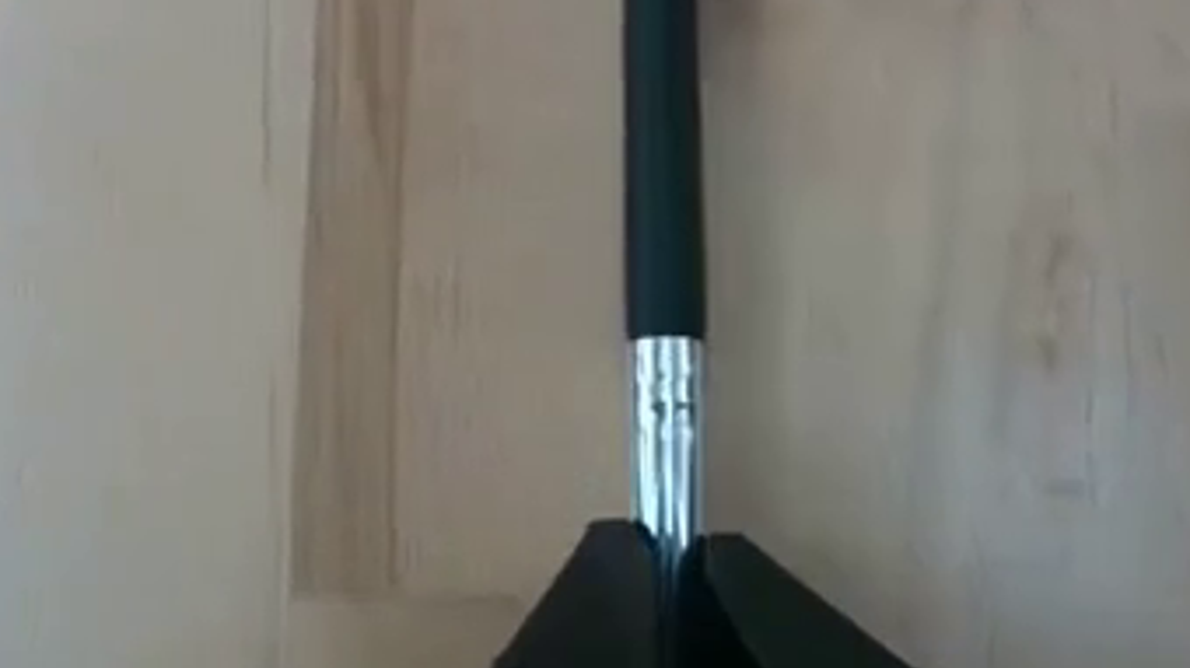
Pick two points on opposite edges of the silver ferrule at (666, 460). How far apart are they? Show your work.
Actual size ≈ 2.1 cm
Edge pixels: (666, 337), (666, 575)
Apparent size = 575 - 337 = 238 px
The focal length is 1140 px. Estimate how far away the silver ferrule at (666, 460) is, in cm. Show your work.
Distance = focal length · actual size / apparent size = 1140 · 2.1 / 238 = 10.1 cm
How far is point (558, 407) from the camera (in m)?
0.104
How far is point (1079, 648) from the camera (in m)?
0.094
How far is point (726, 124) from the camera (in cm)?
10.5
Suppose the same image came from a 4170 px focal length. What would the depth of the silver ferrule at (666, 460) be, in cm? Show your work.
Distance = focal length · actual size / apparent size = 4170 · 2.1 / 238 = 36.8 cm
